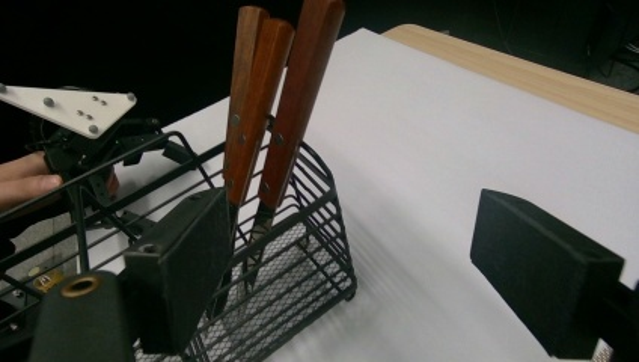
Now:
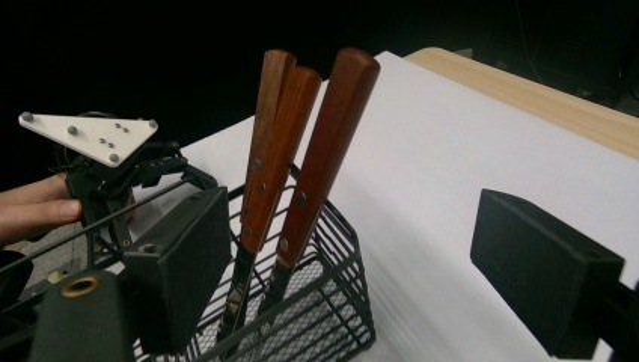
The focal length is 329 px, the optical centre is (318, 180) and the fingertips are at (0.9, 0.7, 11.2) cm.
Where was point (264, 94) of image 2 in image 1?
[240, 50]
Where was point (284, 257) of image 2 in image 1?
[264, 199]
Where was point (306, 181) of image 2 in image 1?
[282, 122]
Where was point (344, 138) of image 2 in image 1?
[315, 74]
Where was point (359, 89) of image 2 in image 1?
[326, 25]
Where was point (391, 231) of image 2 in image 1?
[371, 194]
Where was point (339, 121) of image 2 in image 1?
[310, 58]
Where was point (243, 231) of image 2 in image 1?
[226, 184]
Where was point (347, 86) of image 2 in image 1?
[314, 24]
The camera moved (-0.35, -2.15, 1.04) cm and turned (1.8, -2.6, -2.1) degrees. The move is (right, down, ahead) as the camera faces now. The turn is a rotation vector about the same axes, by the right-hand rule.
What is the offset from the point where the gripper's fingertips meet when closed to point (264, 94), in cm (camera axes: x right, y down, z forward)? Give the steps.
In image 1: (240, 50)
Lens distortion: small
With the camera's turn undone = (240, 50) rotated by (-1.8, 2.6, 2.1) degrees = (261, 61)
Parallax in y = 61 - 94 = -33 px
Pixels from centre = 61 - 180 = -119 px
Depth = (focal length · move down - pixels from centre · move ahead) / parallax = (329 · (-2.15) - (-119) · 1.04) / (-33) = (-707.35 - (-123.76)) / (-33) = -583.59 / (-33) = 17.7 cm
Right of the camera = (x - centre x) · depth / focal length = (264 - 318) · 17.7 / 329 = -2.9 cm
Down from the camera = (y - centre y) · depth / focal length = (94 - 180) · 17.7 / 329 = -4.6 cm
From the fingertips = (right, down, depth) - fingertips = (-2.9, -4.6, 17.7) - (0.9, 0.7, 11.2) = (-3.8, -5.3, 6.5) cm
If I closed now, would that point be between the fingertips? no
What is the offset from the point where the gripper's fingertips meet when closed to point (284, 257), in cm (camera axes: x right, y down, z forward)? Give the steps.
In image 1: (264, 199)
Lens distortion: small
With the camera's turn undone = (264, 199) rotated by (-1.8, 2.6, 2.1) degrees = (278, 208)
Parallax in y = 208 - 257 = -49 px
Pixels from centre = 208 - 180 = 28 px
Depth = (focal length · move down - pixels from centre · move ahead) / parallax = (329 · (-2.15) - 28 · 1.04) / (-49) = (-707.35 - 29.12) / (-49) = -736.47 / (-49) = 15.0 cm
Right of the camera = (x - centre x) · depth / focal length = (284 - 318) · 15.0 / 329 = -1.6 cm
Down from the camera = (y - centre y) · depth / focal length = (257 - 180) · 15.0 / 329 = 3.5 cm
From the fingertips = (right, down, depth) - fingertips = (-1.6, 3.5, 15.0) - (0.9, 0.7, 11.2) = (-2.5, 2.8, 3.8) cm
If I closed now, would that point be between the fingertips? no
